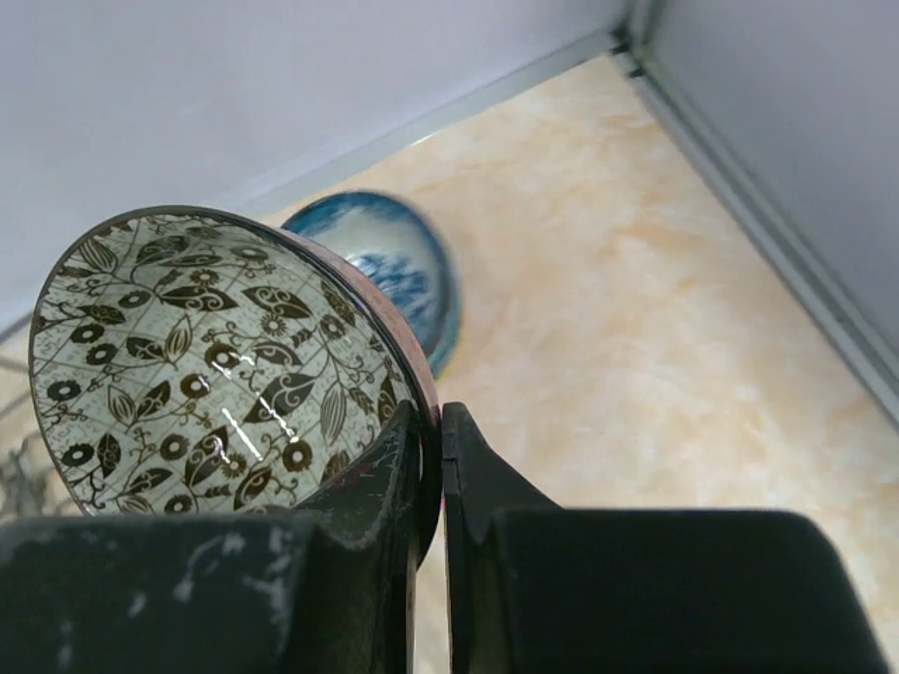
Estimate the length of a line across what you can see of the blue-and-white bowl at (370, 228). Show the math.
Real span ≈ 10.7 cm
Opposite edges: (326, 196), (458, 325)
Span in the image = √((458 − 326)² + (325 − 196)²) = 185 px
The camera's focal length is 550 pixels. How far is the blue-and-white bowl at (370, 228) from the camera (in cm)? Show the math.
Distance = focal length × real span ÷ span in the image = 550 × 10.7 ÷ 185 = 31.8 cm
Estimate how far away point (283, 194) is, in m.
0.462
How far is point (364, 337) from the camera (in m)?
0.161
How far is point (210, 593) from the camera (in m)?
0.031
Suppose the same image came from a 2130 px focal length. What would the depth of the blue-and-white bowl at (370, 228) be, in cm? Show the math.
Distance = focal length × real span ÷ span in the image = 2130 × 10.7 ÷ 185 = 123.2 cm
